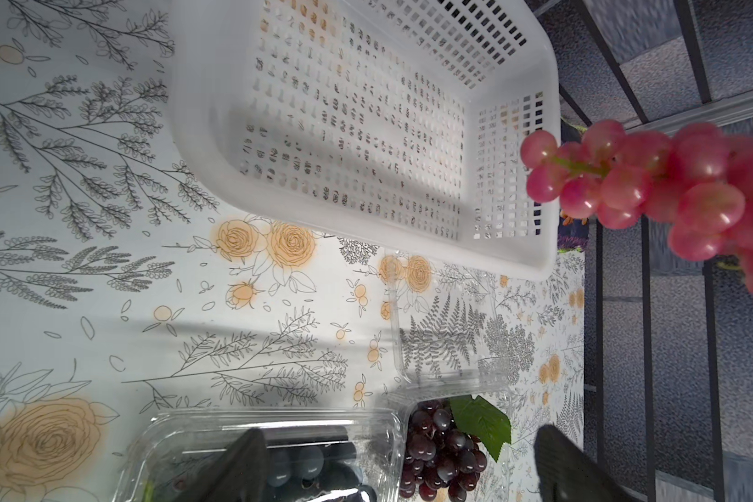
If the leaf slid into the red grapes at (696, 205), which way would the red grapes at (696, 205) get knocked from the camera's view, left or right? Right.
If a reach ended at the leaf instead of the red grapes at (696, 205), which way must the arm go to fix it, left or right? Right.
